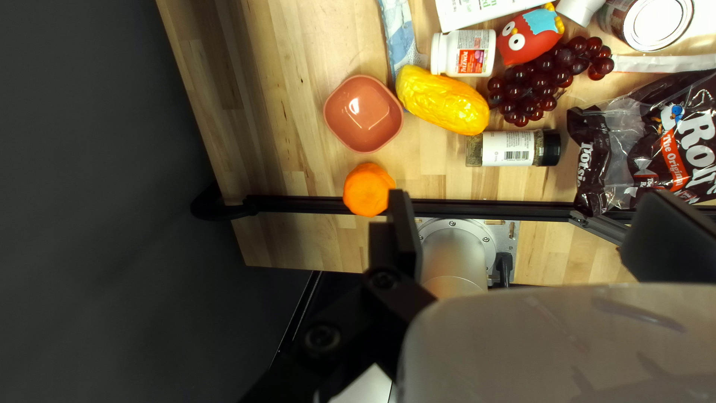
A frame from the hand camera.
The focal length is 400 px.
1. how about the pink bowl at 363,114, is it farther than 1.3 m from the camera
no
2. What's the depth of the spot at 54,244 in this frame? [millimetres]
around 429 mm
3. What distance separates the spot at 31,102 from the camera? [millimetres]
around 404 mm
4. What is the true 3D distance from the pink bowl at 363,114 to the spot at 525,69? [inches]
around 7.8 in
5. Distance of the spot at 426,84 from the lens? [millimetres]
around 452 mm
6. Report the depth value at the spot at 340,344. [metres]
around 0.091 m
